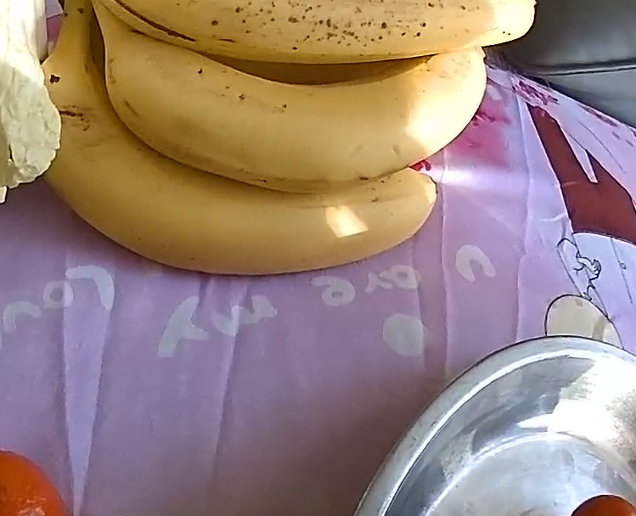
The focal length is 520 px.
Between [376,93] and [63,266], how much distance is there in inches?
4.97

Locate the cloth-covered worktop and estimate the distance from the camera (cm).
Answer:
(247, 360), 17.3 cm

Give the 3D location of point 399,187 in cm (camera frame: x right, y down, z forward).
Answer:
(3.4, -3.0, 21.4)

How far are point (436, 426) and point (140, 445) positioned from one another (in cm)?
9.1

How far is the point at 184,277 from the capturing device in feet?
0.61

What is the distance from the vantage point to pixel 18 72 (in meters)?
0.10

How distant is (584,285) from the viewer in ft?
0.83

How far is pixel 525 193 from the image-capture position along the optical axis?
0.910 feet

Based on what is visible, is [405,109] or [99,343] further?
[405,109]

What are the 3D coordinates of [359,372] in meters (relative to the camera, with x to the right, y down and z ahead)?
(0.015, 0.041, 0.182)

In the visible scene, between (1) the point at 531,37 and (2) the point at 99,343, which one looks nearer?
(2) the point at 99,343

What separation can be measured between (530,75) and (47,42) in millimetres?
364

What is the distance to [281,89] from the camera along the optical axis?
0.541 feet

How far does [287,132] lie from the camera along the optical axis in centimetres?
16.2

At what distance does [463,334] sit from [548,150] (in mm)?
179

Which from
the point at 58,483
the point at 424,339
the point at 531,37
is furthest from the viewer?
the point at 531,37

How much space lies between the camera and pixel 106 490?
13.4cm

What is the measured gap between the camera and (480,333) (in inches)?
8.19
